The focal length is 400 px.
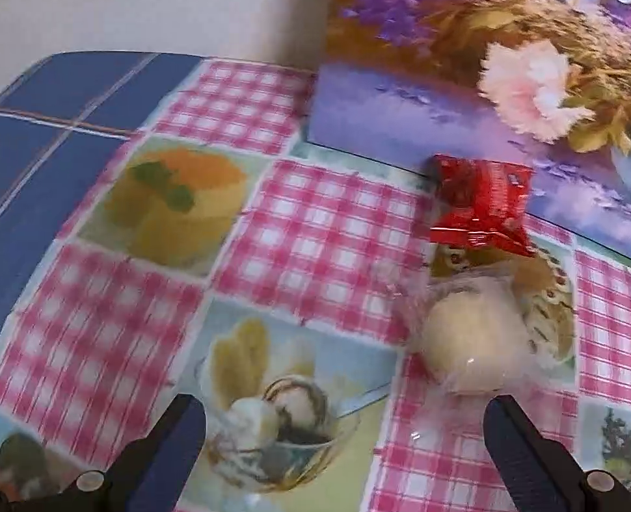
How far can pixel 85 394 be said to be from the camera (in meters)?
0.20

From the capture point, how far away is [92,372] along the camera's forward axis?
204mm

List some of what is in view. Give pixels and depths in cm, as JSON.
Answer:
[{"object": "tablecloth", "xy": [292, 249], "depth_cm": 25.9}, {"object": "round pale bun", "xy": [466, 339], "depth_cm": 18.6}, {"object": "worktop", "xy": [317, 230], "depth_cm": 26.9}, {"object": "glossy red packet", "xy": [481, 204], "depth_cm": 23.2}]

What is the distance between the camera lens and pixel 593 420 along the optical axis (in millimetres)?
198

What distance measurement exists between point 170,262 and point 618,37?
0.34 metres

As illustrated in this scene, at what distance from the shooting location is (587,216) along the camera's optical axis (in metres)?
0.27

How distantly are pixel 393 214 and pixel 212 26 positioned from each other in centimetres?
29.6

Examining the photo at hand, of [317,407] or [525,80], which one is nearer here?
[317,407]

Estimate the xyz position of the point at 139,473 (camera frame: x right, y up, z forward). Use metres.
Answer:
(-0.039, -0.046, 0.071)

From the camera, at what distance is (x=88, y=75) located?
38.9cm

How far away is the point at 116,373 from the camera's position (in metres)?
0.20

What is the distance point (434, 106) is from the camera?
0.27m

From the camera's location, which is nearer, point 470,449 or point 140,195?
point 470,449

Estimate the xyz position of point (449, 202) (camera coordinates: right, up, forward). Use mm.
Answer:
(93, 38, 265)

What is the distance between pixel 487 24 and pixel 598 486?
266mm

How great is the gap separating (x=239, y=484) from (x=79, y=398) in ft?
0.35

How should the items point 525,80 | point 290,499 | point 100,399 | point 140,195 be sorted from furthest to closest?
point 140,195, point 525,80, point 100,399, point 290,499

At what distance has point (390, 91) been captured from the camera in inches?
10.67
